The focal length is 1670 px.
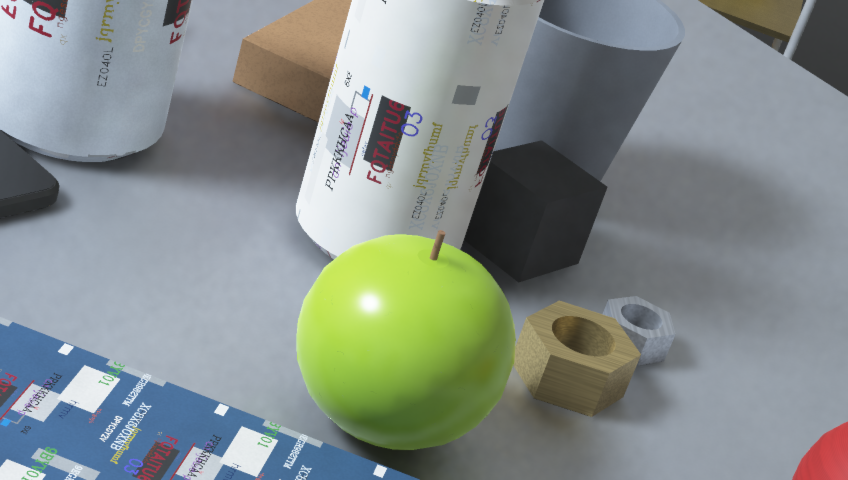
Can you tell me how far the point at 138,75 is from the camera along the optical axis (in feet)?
2.115

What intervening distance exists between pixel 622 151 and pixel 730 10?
2.698 ft

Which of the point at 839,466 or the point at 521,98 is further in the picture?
the point at 521,98

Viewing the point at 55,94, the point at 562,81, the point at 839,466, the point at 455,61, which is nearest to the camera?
the point at 839,466

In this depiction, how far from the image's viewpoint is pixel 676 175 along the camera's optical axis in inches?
31.52

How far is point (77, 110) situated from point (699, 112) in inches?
14.20

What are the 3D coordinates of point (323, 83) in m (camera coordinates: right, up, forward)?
(-0.044, 0.069, 0.736)

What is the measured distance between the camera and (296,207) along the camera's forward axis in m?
0.664

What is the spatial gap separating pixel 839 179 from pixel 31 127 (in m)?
0.416

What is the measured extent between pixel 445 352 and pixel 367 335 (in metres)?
0.025

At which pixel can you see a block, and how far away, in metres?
[534, 211], 0.662 metres

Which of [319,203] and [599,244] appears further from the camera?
[599,244]

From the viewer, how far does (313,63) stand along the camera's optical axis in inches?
29.17

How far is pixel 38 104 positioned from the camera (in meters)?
0.642

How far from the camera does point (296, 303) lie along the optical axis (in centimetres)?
61.9

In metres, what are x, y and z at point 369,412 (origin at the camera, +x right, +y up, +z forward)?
(-0.017, -0.055, 0.528)

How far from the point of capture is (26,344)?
1.750ft

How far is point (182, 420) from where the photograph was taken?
1.714 ft
